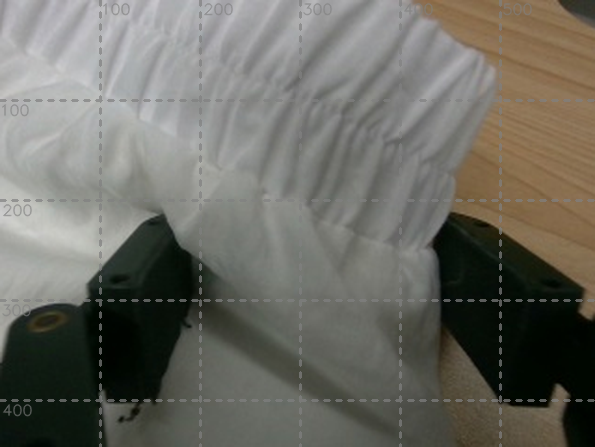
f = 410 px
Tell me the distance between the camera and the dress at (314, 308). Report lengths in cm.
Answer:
7.3 cm
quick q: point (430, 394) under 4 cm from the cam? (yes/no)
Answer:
no
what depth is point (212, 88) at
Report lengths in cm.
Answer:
7.6 cm
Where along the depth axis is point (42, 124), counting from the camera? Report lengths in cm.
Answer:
8.6 cm
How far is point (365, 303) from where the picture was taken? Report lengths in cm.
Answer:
7.6 cm
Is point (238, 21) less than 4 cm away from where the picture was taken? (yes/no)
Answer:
no
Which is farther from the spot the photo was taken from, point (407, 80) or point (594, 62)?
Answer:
point (594, 62)
